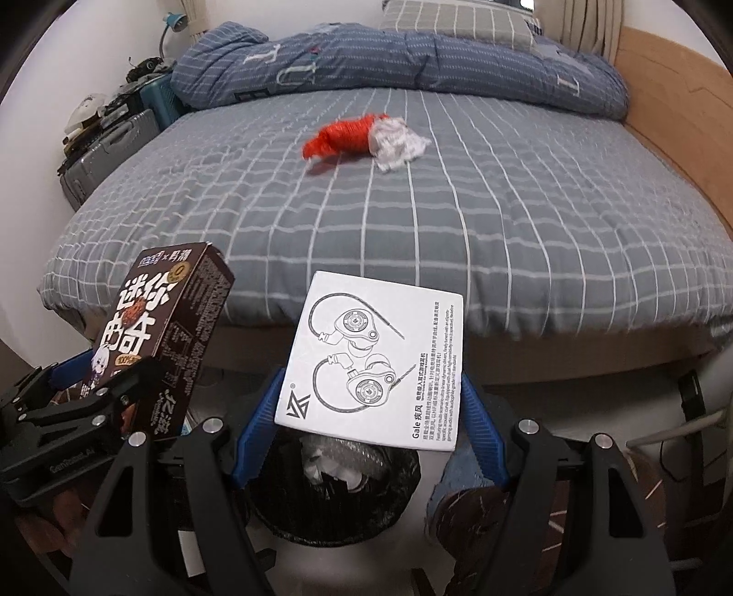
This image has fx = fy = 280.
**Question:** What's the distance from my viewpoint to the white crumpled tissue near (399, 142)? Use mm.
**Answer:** Maybe 349 mm.

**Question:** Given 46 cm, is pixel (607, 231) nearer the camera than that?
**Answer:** Yes

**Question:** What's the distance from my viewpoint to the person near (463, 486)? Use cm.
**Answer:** 48.4 cm or so.

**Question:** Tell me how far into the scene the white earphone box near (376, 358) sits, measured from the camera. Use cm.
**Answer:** Roughly 10.7 cm from the viewpoint.

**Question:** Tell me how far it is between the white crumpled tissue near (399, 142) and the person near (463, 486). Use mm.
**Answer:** About 650 mm.

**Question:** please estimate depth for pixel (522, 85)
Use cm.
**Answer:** 65.6 cm.

